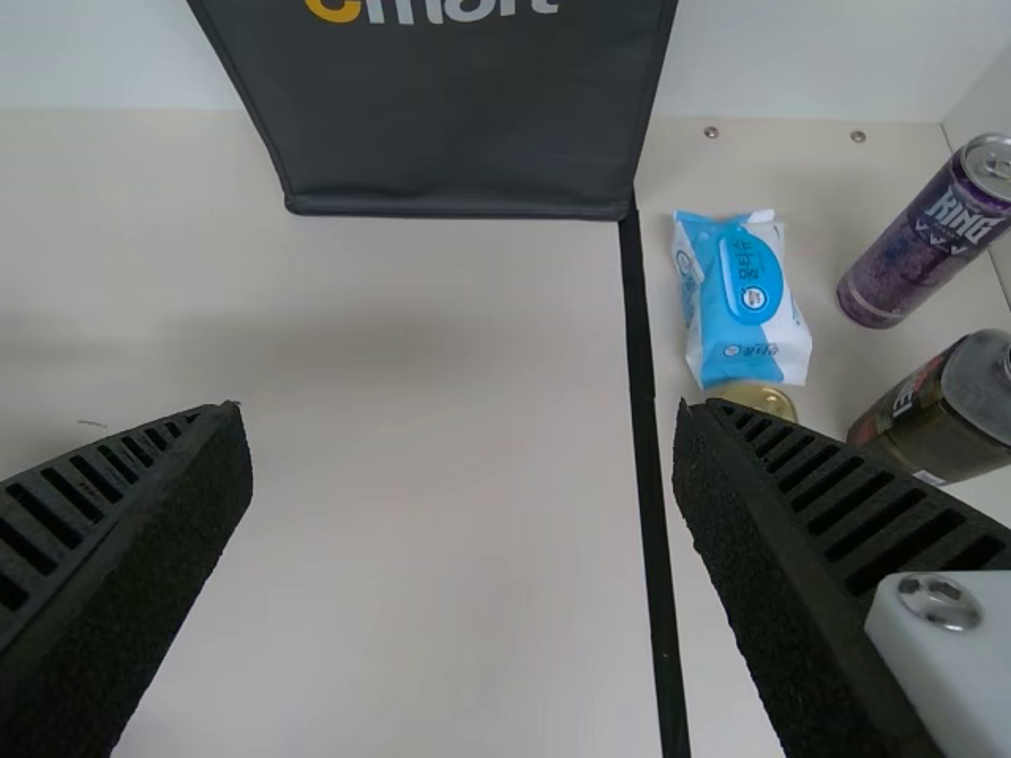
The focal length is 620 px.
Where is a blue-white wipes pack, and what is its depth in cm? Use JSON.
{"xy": [749, 335], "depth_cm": 44.5}
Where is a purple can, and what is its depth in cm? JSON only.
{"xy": [959, 212], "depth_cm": 38.1}
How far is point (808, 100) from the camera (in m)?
0.58
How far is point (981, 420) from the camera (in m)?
0.34
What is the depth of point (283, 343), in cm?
48.8
